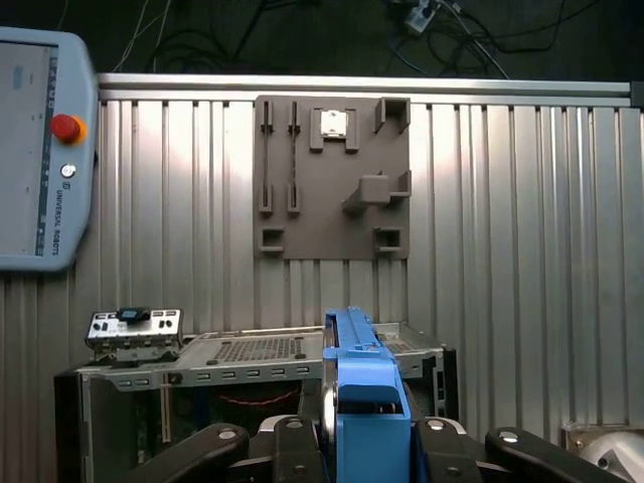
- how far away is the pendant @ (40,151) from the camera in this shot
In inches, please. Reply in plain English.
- 19.0 inches or so.
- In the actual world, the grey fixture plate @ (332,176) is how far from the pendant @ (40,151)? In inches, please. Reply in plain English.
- Approximately 14.2 inches.
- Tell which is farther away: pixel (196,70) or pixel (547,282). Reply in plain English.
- I'd go with pixel (196,70).
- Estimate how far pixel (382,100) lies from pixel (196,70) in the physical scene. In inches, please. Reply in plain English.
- It's about 42.6 inches.
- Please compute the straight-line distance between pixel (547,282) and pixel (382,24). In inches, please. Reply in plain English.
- Estimated: 46.4 inches.
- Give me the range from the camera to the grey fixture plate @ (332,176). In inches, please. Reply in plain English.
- 20.8 inches, roughly.
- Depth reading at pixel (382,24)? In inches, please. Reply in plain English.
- Looks like 54.5 inches.
